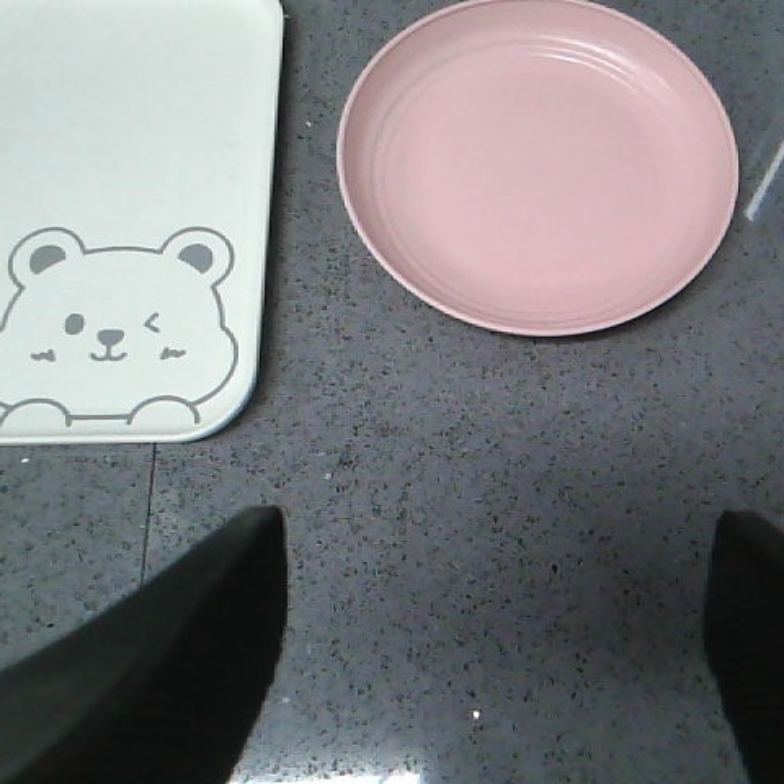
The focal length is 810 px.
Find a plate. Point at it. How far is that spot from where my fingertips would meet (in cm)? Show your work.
Where the fingertips would meet: at (506, 568), depth: about 12.0 cm
Plate: at (538, 164), depth: about 42.1 cm
Forward = object depth - fingertip depth = 42.1 - 12.0 = 30.1 cm
Right of the fingertips: about 1.7 cm
Down from the fingertips: about -13.6 cm
Total distance = sqrt(forward^2 + right^2 + down^2) = sqrt(30.1^2 + 1.7^2 + (-13.6)^2) = 33.1 cm
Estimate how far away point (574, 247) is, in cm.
40.4
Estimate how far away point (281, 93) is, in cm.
43.5
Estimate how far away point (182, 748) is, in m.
0.084
